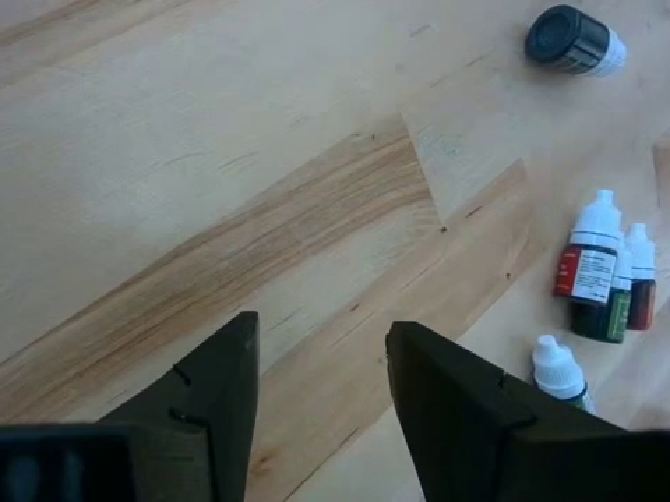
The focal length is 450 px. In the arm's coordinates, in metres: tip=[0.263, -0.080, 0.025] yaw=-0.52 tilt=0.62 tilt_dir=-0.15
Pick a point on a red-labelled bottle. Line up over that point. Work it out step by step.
Red-labelled bottle: pixel (588, 257)
Where the gripper would land: (279, 314)
Gap right in the picture: about 0.133 m
Gap up in the picture: about 0.008 m
Picture right, in the arm's axes = (cos(yaw), sin(yaw)) = (cos(-0.52), sin(-0.52)) = (0.868, -0.497)
Picture up, in the arm's axes = (-sin(yaw), cos(yaw)) = (0.497, 0.868)
Move = gap right * picture right + gap up * picture up = 0.133 * (0.868, -0.497) + 0.008 * (0.497, 0.868) = (0.119, -0.059) m
Target = tip + move = (0.263, -0.080) + (0.119, -0.059) = (0.382, -0.139) m
Length of the move = sqrt(0.119^2 + (-0.059)^2) = 0.133 m
Lined up before moving (within 0.02 m)? 0.133 >= 0.02, so no
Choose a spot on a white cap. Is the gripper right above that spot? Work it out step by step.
White cap: pixel (557, 370)
Where the gripper would land: (279, 314)
Gap right in the picture: about 0.117 m
Gap up in the picture: about -0.035 m
Picture right, in the arm's axes = (cos(yaw), sin(yaw)) = (cos(-0.52), sin(-0.52)) = (0.868, -0.497)
Picture up, in the arm's axes = (-sin(yaw), cos(yaw)) = (0.497, 0.868)
Move = gap right * picture right + gap up * picture up = 0.117 * (0.868, -0.497) + (-0.035) * (0.497, 0.868) = (0.084, -0.089) m
Target = tip + move = (0.263, -0.080) + (0.084, -0.089) = (0.347, -0.169) m
Length of the move = sqrt(0.084^2 + (-0.089)^2) = 0.122 m
Lined up (within 0.02 m)? 0.122 >= 0.02, so no
